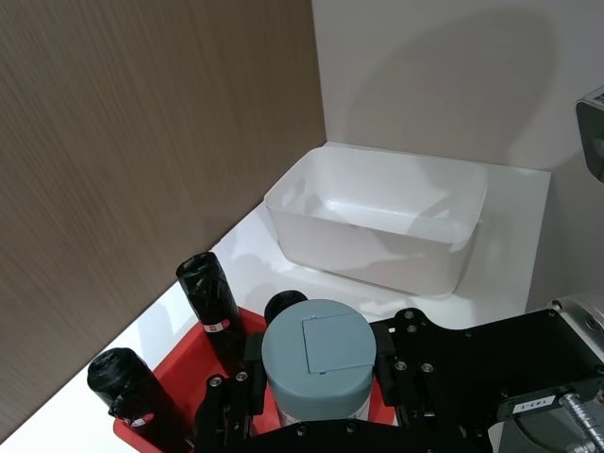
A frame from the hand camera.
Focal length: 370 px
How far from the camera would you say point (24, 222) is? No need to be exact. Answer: Around 40 cm.
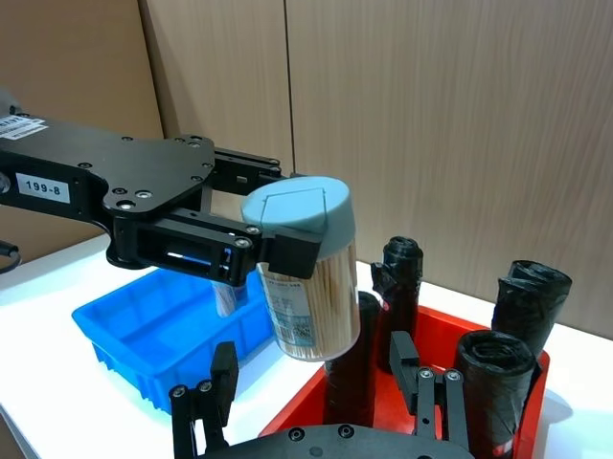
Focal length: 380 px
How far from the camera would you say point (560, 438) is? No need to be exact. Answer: Around 35 cm.
